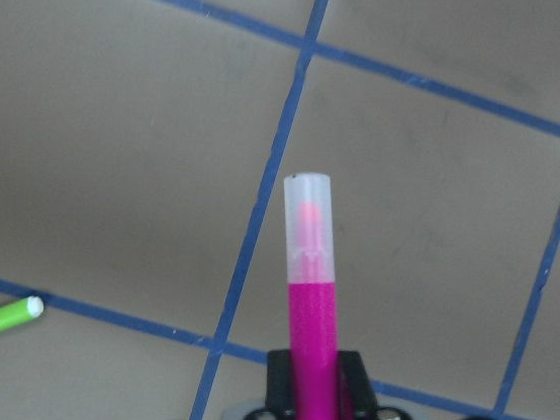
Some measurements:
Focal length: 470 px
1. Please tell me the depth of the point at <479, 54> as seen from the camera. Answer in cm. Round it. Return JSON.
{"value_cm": 37}
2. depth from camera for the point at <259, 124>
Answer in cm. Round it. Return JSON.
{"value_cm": 36}
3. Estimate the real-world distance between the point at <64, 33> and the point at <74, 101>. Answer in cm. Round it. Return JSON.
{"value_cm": 5}
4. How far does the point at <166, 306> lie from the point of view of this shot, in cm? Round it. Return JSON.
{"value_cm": 36}
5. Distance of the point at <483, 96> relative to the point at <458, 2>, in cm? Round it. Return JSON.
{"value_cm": 8}
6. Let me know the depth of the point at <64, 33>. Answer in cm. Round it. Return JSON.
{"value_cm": 34}
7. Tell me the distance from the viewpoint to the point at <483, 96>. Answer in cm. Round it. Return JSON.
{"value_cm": 37}
